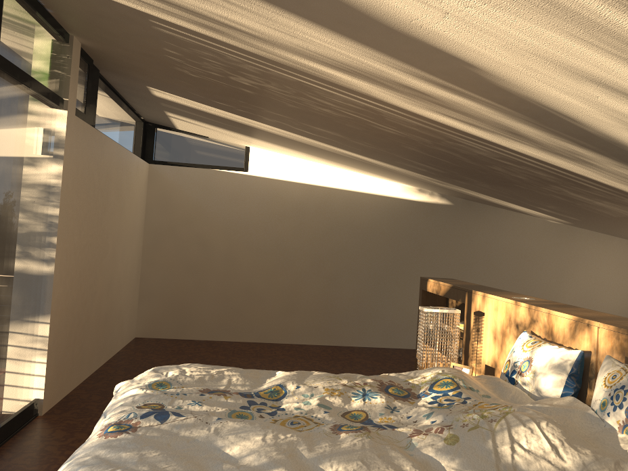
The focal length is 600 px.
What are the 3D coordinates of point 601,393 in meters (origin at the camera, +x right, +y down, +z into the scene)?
(1.04, 0.58, 2.13)

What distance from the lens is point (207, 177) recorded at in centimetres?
701

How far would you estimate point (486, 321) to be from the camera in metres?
3.81

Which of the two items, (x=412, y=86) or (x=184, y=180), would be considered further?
(x=184, y=180)

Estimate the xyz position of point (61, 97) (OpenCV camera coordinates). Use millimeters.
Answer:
(-1629, -894, 3952)

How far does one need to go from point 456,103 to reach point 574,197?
8.73ft

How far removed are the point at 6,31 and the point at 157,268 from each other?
13.6ft

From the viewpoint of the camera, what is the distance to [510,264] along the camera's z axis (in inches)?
289

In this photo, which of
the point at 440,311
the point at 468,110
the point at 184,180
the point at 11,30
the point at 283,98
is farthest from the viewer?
the point at 184,180

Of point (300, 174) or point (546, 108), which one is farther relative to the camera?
point (300, 174)

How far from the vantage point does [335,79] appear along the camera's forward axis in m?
3.55

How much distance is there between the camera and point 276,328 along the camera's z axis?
23.2 ft

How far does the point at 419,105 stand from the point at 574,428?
86.5 inches

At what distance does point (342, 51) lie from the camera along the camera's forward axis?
3.03 metres

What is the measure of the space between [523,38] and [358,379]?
163 cm

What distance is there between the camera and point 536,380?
8.79ft

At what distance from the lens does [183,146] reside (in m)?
7.06

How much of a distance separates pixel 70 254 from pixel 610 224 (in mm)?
5541

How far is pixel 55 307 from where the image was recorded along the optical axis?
4067 millimetres

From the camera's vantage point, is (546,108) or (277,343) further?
(277,343)

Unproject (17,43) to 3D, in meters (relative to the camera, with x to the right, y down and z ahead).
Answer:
(-1.55, -1.01, 3.21)

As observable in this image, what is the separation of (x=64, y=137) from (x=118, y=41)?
72 centimetres

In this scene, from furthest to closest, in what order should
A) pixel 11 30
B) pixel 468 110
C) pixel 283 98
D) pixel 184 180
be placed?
pixel 184 180 → pixel 283 98 → pixel 468 110 → pixel 11 30
